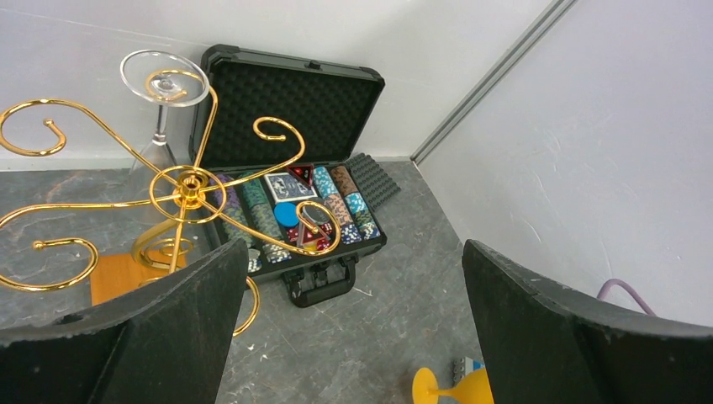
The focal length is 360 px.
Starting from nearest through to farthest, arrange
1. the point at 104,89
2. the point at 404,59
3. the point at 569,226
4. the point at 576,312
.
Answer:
the point at 576,312 < the point at 104,89 < the point at 404,59 < the point at 569,226

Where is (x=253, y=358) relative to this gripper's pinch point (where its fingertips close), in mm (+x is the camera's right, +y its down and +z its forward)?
(-162, 215, 396)

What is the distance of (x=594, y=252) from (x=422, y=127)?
0.500m

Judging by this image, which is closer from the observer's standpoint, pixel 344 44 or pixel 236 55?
pixel 236 55

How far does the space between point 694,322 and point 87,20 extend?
1039 mm

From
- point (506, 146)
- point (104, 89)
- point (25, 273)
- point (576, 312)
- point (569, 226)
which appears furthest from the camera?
point (506, 146)

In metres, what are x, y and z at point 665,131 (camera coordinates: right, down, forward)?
(0.547, -0.129, 0.648)

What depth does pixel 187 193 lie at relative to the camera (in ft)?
0.932

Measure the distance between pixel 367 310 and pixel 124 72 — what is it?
544mm

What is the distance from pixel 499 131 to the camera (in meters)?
0.898

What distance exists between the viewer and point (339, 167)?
0.786m

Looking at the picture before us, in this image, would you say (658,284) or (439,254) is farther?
(439,254)

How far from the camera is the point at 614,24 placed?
696mm

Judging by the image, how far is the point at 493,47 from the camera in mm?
814

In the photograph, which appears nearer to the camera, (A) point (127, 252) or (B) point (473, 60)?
(A) point (127, 252)

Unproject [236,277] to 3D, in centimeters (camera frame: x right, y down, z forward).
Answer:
(-4.6, 2.7, 13.3)

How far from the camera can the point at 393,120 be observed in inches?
35.24

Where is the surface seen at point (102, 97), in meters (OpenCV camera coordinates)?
(-0.381, -0.156, 0.527)

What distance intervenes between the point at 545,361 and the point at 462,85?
0.897 meters

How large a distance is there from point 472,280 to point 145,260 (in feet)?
1.076

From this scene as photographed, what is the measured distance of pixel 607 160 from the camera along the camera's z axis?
0.723 m

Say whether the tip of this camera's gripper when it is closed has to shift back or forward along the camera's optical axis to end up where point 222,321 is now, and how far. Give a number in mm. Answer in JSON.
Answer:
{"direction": "back", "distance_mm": 30}

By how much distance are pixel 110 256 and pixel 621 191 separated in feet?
2.927

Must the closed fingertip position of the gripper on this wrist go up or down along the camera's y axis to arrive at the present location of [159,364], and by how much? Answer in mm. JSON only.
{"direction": "down", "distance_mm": 18}

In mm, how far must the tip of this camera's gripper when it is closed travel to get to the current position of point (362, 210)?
599

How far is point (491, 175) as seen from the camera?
3.028 ft

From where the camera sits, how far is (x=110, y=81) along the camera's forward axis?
0.513 meters
